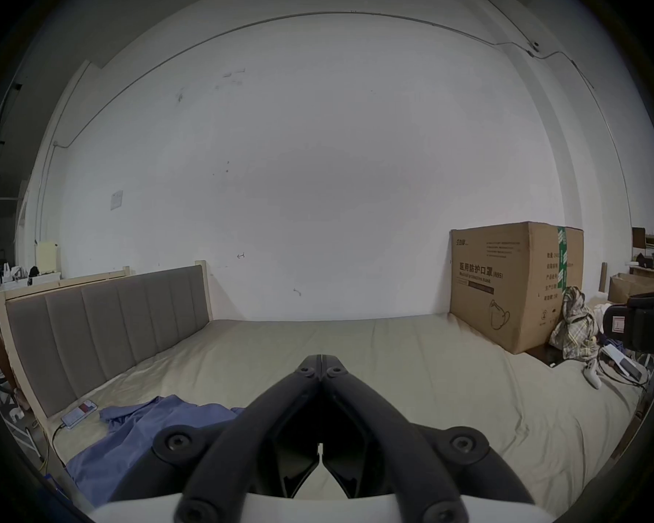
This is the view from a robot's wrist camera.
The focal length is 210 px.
Q: What's the depth to the spot at (471, 341)? Use a full sentence.
A: In camera coordinates, the spot at (471, 341) has a depth of 70.3 centimeters.
Q: Find the depth of the spot at (406, 197). Use a full sentence.
A: The distance between the lens and the spot at (406, 197) is 108.2 centimeters.
Q: please estimate depth for the spot at (207, 104)
Use a full sentence.
A: Along the camera's viewing axis, the spot at (207, 104) is 109.7 centimeters out.
Q: Estimate the distance that separates the spot at (406, 197) and the spot at (266, 263). Use a full sentence.
A: Taking depth into account, the spot at (406, 197) and the spot at (266, 263) are 87.9 centimeters apart.
Q: Find the depth of the spot at (332, 241). Use a full sentence.
A: The image puts the spot at (332, 241) at a depth of 112.4 centimeters.
Q: The spot at (159, 241) or the spot at (433, 389), which one's closer? Use a full sentence.
A: The nearer to the camera, of the spot at (433, 389) and the spot at (159, 241), is the spot at (433, 389).
Q: Tell me the distance between the camera and the spot at (266, 263). Use a full sentence.
A: The spot at (266, 263) lies at roughly 115.3 centimeters from the camera.
Q: Give me the direct distance from the spot at (207, 104) to the spot at (332, 241). Use a full sentence.
A: The Euclidean distance from the spot at (207, 104) to the spot at (332, 241) measures 141.8 centimeters.
